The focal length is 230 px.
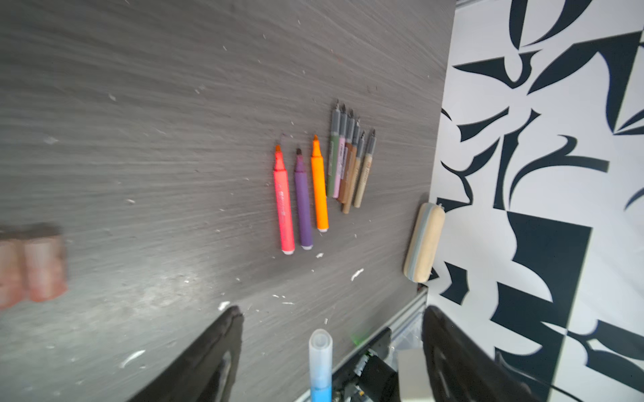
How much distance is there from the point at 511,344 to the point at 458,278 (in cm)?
16.7

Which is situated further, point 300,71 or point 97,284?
point 300,71

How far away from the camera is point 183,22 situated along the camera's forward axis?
18.2cm

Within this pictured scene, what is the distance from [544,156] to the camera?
48.1cm

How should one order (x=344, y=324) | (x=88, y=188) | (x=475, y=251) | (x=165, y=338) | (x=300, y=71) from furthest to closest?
(x=475, y=251) > (x=344, y=324) > (x=300, y=71) > (x=165, y=338) > (x=88, y=188)

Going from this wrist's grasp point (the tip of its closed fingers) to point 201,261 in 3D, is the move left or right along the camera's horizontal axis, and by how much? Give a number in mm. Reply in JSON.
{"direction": "left", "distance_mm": 125}

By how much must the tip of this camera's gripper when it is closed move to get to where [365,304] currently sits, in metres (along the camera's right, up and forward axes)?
(0.072, -0.160, 0.356)

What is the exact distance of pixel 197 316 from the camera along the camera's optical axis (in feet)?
0.736

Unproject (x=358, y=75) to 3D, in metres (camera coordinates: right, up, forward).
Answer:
(0.042, 0.162, 0.334)

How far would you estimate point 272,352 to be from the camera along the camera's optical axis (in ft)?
0.983

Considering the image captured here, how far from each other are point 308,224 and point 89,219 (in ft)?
0.647

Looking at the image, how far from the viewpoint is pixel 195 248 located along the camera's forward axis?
0.700 feet

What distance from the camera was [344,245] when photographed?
37.3cm

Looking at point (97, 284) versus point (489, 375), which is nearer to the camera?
point (489, 375)

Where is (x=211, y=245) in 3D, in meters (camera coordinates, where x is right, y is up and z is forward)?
(-0.119, -0.049, 0.223)

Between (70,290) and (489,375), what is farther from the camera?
(70,290)

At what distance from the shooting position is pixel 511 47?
0.508 metres

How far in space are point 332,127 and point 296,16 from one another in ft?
0.404

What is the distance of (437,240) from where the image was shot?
536 millimetres

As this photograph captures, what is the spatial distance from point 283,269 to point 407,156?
0.333m

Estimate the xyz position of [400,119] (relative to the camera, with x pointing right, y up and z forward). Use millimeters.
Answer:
(134, 131, 432)

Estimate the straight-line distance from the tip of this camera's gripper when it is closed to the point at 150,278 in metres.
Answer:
0.183

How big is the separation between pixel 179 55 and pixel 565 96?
0.662 metres

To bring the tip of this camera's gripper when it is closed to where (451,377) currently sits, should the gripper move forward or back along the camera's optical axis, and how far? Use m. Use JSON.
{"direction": "back", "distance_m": 0.018}

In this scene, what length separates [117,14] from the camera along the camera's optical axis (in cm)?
15.6

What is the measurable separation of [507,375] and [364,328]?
1.485ft

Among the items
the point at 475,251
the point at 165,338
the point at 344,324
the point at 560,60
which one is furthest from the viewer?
the point at 475,251
